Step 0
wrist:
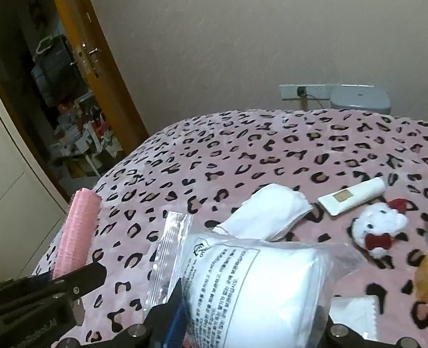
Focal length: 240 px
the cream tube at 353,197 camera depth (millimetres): 299
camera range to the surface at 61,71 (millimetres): 2084
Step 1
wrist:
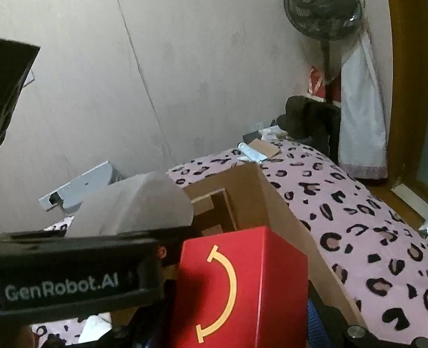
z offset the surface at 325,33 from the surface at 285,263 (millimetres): 806
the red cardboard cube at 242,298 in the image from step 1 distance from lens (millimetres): 76
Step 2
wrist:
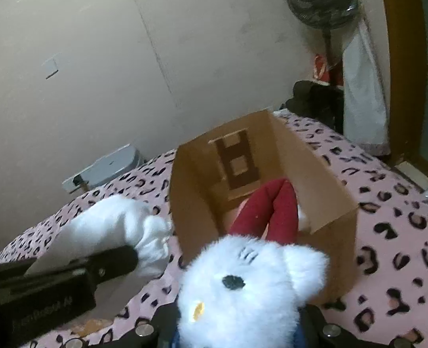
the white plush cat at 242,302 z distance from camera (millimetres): 72
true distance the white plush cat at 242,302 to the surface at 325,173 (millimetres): 176
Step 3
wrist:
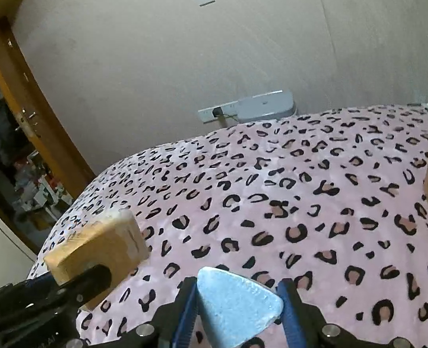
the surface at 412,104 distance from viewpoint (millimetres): 1006
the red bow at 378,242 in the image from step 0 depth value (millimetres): 220
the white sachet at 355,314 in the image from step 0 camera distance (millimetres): 176
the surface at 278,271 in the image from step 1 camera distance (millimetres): 83
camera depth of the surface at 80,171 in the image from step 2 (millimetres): 1309
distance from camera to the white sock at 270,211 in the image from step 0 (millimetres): 313
